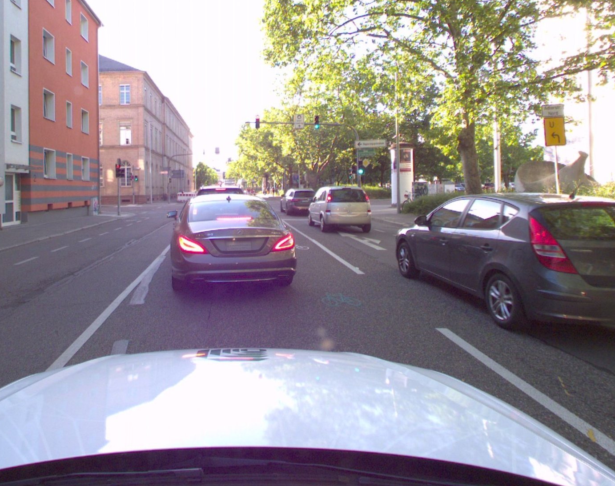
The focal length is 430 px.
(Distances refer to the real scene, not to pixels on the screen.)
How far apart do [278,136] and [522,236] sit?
49981 millimetres

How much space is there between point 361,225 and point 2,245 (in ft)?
37.2

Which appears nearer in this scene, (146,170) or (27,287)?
(27,287)

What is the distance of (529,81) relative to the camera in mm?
17597

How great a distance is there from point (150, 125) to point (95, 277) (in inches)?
1667

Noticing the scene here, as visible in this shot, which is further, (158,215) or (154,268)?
(158,215)

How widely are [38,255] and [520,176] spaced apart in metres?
14.8

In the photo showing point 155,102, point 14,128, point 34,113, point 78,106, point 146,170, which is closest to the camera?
point 14,128

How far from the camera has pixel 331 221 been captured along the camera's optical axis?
14.9 meters

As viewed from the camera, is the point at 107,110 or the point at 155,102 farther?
the point at 155,102

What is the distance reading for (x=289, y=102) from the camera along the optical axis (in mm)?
46692

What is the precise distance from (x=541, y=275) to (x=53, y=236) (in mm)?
13976

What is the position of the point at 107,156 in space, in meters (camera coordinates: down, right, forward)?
(-8.62, -20.62, 40.69)

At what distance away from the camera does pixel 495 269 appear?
210 inches

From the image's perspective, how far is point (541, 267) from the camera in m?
4.78

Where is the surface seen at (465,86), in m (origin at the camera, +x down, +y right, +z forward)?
(-5.34, 5.19, 15.40)

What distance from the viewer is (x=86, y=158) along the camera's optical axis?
22.9 metres

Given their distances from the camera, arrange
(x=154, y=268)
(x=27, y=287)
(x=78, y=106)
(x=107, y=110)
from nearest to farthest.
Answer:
(x=27, y=287) → (x=154, y=268) → (x=78, y=106) → (x=107, y=110)

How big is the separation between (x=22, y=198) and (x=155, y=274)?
1293 centimetres

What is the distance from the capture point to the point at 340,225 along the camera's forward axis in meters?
15.5

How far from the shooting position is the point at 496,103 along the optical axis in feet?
65.3

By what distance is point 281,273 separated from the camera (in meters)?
5.98

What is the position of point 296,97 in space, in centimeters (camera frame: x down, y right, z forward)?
(-1761, -156, 5187)
